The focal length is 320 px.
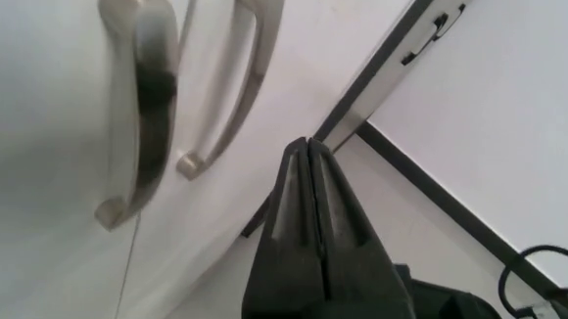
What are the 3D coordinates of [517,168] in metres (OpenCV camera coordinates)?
(0.702, 0.028, 0.962)

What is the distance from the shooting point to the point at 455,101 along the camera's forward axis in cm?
95.5

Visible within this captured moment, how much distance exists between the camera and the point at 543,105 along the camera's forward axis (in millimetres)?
855

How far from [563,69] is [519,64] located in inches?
3.69

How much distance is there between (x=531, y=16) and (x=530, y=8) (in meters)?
0.02

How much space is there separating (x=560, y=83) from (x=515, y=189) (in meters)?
0.34

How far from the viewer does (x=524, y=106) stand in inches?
34.54

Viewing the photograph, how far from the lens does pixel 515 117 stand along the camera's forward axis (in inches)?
35.49

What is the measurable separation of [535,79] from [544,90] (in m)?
0.04

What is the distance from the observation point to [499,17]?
2.650 ft

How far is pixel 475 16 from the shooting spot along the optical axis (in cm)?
82.9

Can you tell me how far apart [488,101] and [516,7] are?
9.63 inches

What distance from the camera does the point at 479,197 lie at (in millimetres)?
1060

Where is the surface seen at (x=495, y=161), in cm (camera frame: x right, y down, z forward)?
(64.7, 0.8, 98.3)

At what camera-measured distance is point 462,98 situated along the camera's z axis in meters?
0.94

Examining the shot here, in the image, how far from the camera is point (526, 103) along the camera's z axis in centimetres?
87.2

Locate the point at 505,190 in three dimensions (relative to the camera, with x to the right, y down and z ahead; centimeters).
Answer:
(69.9, 9.8, 100.8)
